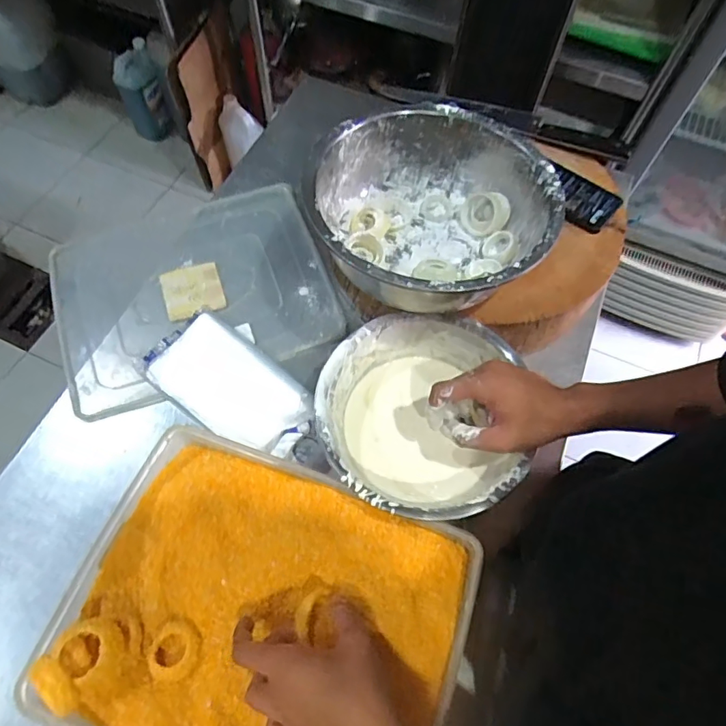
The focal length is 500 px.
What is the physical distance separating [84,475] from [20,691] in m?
0.213

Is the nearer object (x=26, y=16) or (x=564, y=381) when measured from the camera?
(x=564, y=381)

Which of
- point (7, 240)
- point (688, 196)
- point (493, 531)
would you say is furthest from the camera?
point (7, 240)

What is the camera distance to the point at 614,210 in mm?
684

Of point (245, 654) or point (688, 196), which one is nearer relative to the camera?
point (245, 654)

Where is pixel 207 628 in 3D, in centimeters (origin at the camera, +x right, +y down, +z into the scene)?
(-14.8, 25.3, 48.2)

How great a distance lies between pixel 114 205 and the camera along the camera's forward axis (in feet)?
6.157

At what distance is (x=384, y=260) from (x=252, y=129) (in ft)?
4.042

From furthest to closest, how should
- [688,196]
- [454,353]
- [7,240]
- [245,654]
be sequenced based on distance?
[7,240] → [688,196] → [454,353] → [245,654]

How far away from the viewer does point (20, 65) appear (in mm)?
1849

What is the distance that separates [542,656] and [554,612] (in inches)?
1.35

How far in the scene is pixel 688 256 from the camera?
4.920ft

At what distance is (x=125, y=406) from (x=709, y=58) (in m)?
1.809

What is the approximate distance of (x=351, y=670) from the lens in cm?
38.0

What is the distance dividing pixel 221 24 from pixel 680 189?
1.519 meters

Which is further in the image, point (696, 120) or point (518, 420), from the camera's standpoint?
point (696, 120)

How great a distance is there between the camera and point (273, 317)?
0.681 meters

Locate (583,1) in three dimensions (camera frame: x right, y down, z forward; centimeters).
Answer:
(59.2, -97.3, 135.9)

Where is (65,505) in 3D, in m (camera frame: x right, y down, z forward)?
(-0.336, 0.161, 0.569)

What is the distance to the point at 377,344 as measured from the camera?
604mm

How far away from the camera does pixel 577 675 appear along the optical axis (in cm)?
36.4

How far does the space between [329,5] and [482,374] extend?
115.6cm

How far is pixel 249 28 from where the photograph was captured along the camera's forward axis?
1430 millimetres
